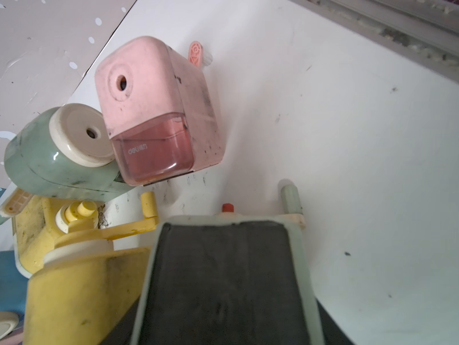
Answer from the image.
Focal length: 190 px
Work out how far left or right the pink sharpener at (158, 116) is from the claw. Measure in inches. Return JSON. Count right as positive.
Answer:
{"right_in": -1.6}
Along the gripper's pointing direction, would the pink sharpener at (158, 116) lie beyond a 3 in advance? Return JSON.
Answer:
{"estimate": false}
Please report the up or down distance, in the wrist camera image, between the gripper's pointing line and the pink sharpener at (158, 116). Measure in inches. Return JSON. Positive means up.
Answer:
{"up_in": 2.5}
